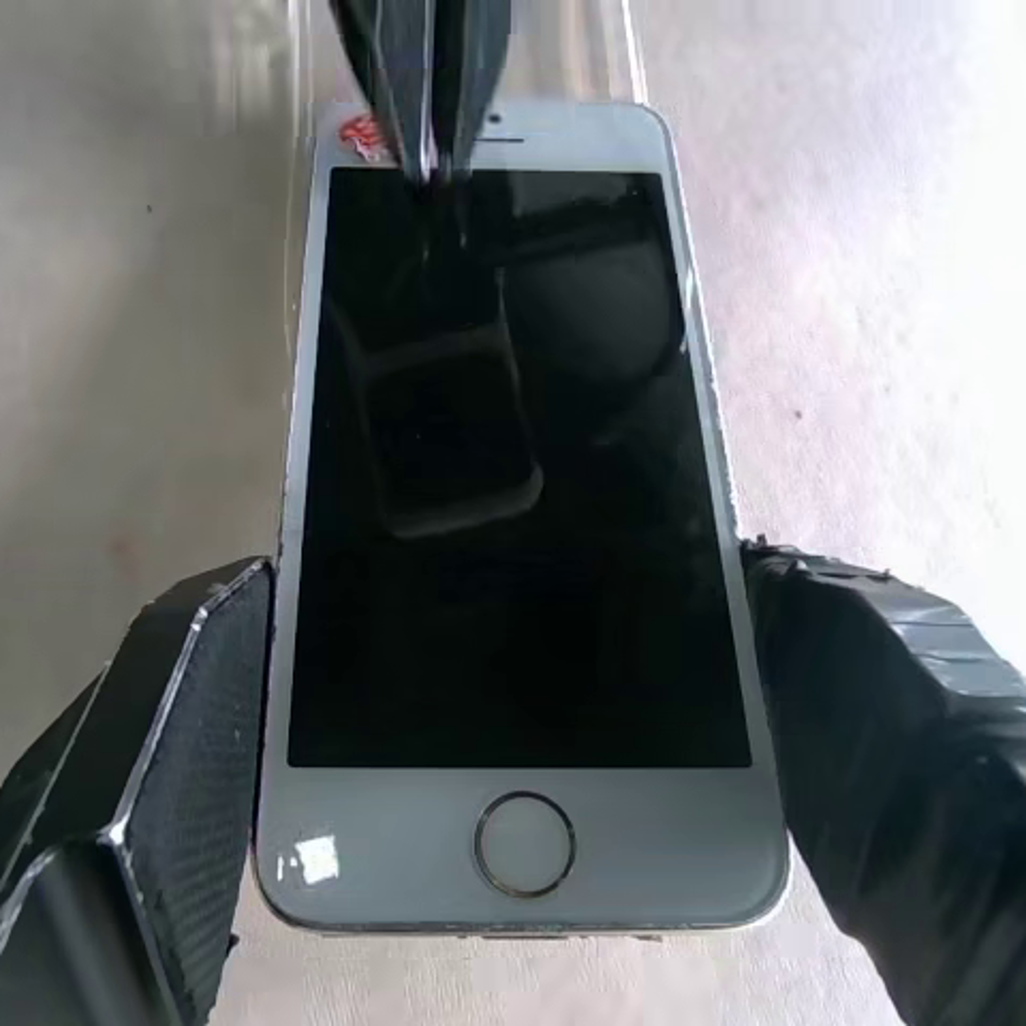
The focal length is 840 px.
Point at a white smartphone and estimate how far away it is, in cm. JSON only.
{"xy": [516, 742], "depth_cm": 9.0}
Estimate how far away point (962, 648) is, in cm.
6.8
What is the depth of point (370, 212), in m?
0.117
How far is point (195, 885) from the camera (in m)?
0.069
